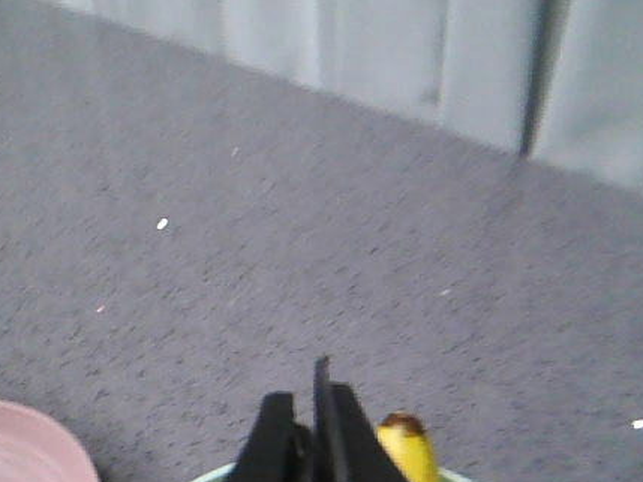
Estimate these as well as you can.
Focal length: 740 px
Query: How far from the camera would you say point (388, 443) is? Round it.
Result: 11 inches
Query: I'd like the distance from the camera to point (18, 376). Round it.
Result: 18 inches
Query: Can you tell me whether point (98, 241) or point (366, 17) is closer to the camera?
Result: point (98, 241)
